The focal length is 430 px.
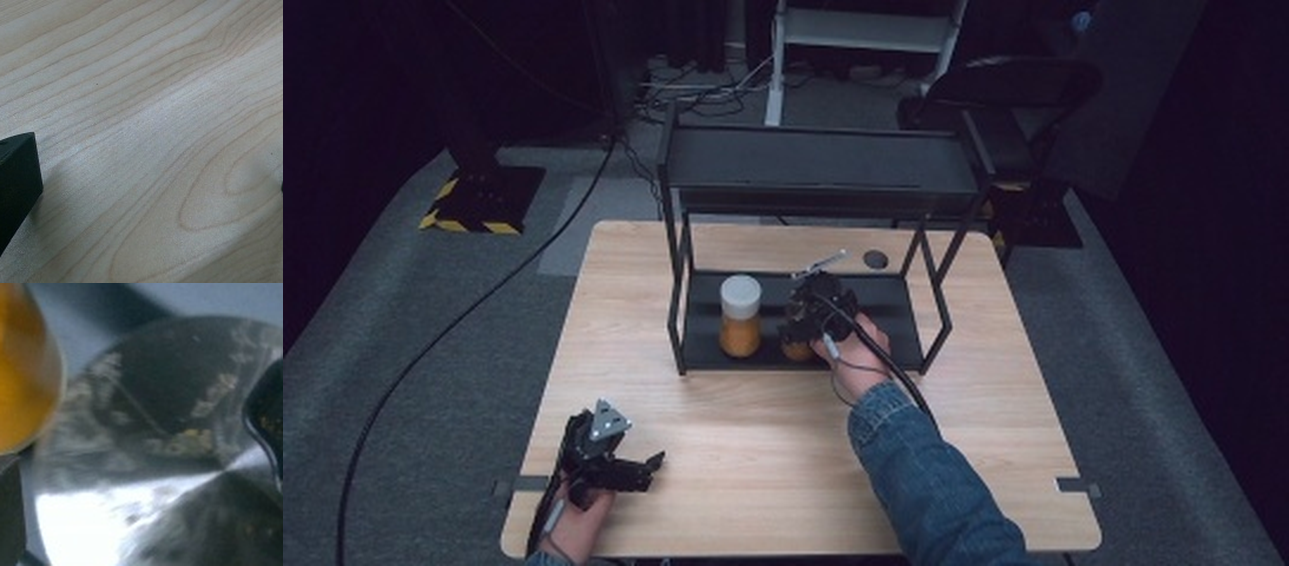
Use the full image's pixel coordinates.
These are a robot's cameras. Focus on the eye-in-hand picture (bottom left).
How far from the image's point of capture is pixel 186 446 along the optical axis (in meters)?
0.088

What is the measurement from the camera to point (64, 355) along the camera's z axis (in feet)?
0.743

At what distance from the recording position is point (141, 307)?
0.238 m

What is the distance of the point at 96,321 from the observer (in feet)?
0.770

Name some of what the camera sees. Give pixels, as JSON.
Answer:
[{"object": "dark-lidded jar", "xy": [204, 495]}]

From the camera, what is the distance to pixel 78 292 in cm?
24.1

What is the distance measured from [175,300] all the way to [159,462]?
0.540 ft

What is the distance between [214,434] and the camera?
86 mm

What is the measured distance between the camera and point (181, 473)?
7.9 centimetres

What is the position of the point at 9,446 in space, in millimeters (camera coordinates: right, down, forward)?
(-59, 10, 193)

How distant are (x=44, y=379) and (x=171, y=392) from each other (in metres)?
0.114

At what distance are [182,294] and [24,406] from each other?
0.374ft

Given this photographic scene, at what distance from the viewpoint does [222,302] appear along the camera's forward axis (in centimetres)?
23.9

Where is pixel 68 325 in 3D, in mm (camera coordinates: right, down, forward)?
(-39, -53, 234)
